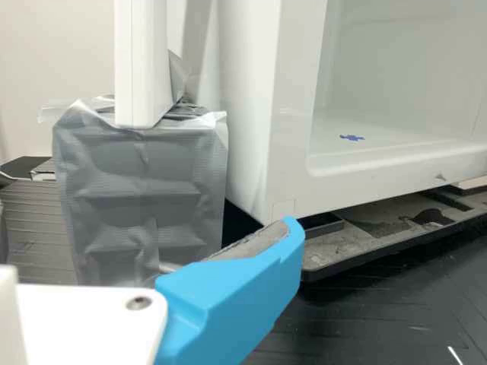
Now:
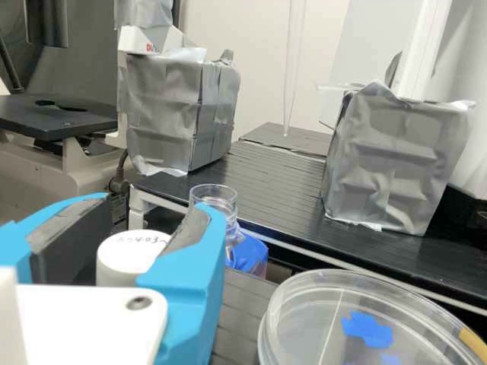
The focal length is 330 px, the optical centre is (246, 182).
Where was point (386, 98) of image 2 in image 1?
[101, 128]
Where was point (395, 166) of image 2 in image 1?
[153, 214]
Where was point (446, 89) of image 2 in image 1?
[215, 91]
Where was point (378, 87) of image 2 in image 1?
[81, 114]
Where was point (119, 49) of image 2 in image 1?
out of view
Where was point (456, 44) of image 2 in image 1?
[212, 33]
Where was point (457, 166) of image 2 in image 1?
[241, 187]
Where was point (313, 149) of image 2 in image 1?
hidden
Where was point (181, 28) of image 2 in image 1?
out of view
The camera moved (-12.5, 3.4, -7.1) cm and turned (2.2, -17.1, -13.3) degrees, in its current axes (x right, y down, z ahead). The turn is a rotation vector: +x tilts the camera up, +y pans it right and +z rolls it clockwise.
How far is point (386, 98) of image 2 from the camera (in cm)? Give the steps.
Match in image 1: (101, 128)
Lens distortion: small
Without the rotation = (101, 128) rotated by (-2.2, 17.1, 13.3) degrees = (221, 126)
Shift in x = 221 - 386 = -165 px
Pixels from centre = 221 - 246 = -25 px
Depth = (focal length * move right - pixels from centre * move ahead) / shift = (330 * (-12.5) - (-25) * (-7.1)) / (-165) = (-4125 - 177.5) / (-165) = -4302.5 / (-165) = 26.1 cm
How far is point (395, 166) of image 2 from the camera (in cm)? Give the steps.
Match in image 1: (153, 214)
Lens distortion: small
Without the rotation = (153, 214) rotated by (-2.2, 17.1, 13.3) degrees = (247, 215)
Shift in x = 247 - 395 = -148 px
Pixels from centre = 247 - 246 = 1 px
Depth = (focal length * move right - pixels from centre * move ahead) / shift = (330 * (-12.5) - 1 * (-7.1)) / (-148) = (-4125 - (-7.1)) / (-148) = -4117.9 / (-148) = 27.8 cm
